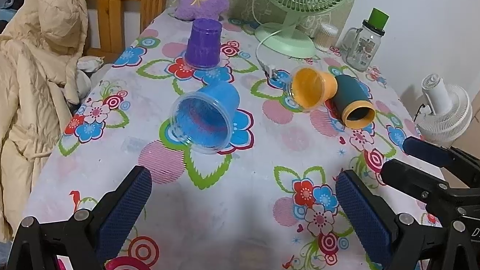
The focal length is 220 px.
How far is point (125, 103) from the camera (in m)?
0.295
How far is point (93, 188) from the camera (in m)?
0.193
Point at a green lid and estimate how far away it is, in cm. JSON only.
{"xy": [378, 19], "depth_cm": 50.0}
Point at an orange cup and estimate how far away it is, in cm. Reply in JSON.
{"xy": [312, 88], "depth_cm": 37.7}
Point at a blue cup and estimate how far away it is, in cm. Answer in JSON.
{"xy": [207, 117], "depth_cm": 29.2}
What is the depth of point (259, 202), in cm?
23.6
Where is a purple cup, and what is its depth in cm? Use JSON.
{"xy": [203, 43], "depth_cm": 37.0}
